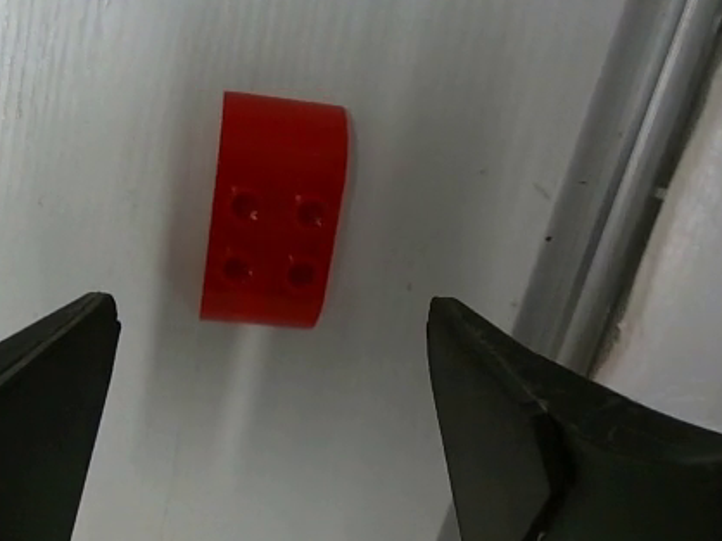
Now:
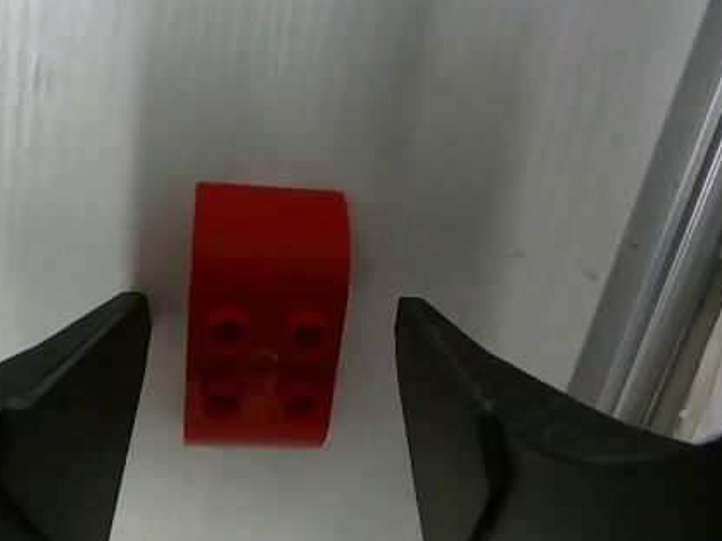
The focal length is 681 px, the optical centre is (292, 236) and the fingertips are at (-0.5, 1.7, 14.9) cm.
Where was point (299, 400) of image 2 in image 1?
[301, 267]
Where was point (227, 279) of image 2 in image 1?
[246, 166]
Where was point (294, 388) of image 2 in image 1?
[297, 256]
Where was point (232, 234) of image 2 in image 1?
[252, 133]
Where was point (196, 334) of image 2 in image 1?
[219, 206]
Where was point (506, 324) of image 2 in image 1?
[472, 233]
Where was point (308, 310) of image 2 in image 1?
[311, 194]
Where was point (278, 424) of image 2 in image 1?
[283, 287]
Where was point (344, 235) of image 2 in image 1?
[344, 141]
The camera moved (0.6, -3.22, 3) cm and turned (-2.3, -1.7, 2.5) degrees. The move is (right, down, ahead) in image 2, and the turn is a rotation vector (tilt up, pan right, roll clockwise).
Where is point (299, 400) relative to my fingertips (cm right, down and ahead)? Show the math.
Match in image 1: (301, 267)
Lens distortion: small
With the camera's turn undone = (301, 267) rotated by (2.3, 1.7, -2.5) degrees = (322, 239)
Shift in y = 239 - 400 = -161 px
Pixels from centre = 239 - 236 = 3 px
Depth = (focal length * move down - pixels from centre * move ahead) / shift = (681 * (-3.22) - 3 * 3) / (-161) = (-2192.82 - 9) / (-161) = -2201.82 / (-161) = 13.7 cm
Right of the camera = (x - centre x) * depth / focal length = (299 - 292) * 13.7 / 681 = 0.1 cm
Down from the camera = (y - centre y) * depth / focal length = (400 - 236) * 13.7 / 681 = 3.3 cm
Offset = (right, down, depth) - fingertips = (0.1, 3.3, 13.7) - (-0.5, 1.7, 14.9) = (0.6, 1.6, -1.2) cm
Between the fingers? yes
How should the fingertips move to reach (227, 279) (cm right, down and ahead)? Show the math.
Match in image 1: (246, 166)
Lens distortion: small
With the camera's turn undone = (246, 166) rotated by (2.3, 1.7, -2.5) degrees = (262, 140)
Shift in y = 140 - 279 = -139 px
Pixels from centre = 140 - 236 = -96 px
Depth = (focal length * move down - pixels from centre * move ahead) / shift = (681 * (-3.22) - (-96) * 3) / (-139) = (-2192.82 - (-288)) / (-139) = -1904.82 / (-139) = 13.7 cm
Right of the camera = (x - centre x) * depth / focal length = (227 - 292) * 13.7 / 681 = -1.3 cm
Down from the camera = (y - centre y) * depth / focal length = (279 - 236) * 13.7 / 681 = 0.9 cm
Offset = (right, down, depth) - fingertips = (-1.3, 0.9, 13.7) - (-0.5, 1.7, 14.9) = (-0.8, -0.8, -1.2) cm
Between the fingers? maybe
